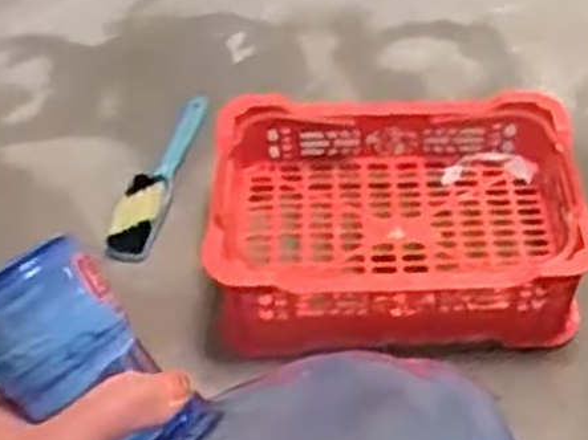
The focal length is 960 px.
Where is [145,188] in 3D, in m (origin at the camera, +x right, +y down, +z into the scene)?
(-0.144, -0.030, 0.962)

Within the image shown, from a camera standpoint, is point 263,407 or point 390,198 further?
point 390,198

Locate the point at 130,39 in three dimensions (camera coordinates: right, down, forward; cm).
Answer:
(-18.8, -21.1, 114.9)

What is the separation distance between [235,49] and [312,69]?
0.099 metres

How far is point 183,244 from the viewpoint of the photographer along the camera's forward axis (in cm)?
94.9

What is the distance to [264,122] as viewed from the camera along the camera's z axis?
0.921 meters

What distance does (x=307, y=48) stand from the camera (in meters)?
1.157

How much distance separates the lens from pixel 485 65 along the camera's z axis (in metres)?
1.124

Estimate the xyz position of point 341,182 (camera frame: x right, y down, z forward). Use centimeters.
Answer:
(4.7, -3.7, 94.4)

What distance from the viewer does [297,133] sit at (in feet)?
3.073

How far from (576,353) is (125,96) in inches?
23.07

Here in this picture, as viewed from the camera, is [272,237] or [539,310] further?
[272,237]

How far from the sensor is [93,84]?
1117mm

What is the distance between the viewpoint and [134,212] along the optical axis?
37.50 inches

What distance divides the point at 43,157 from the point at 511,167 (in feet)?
1.612

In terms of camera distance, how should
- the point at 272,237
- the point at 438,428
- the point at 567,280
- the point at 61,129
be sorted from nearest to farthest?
the point at 438,428 < the point at 567,280 < the point at 272,237 < the point at 61,129

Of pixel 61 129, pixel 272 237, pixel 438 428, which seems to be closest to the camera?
pixel 438 428

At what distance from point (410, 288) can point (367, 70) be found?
38.6 cm

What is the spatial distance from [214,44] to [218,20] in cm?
3.5

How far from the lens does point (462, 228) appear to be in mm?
898

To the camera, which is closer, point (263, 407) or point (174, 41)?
point (263, 407)

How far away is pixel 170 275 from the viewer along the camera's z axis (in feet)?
3.079

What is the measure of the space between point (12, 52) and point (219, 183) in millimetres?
462
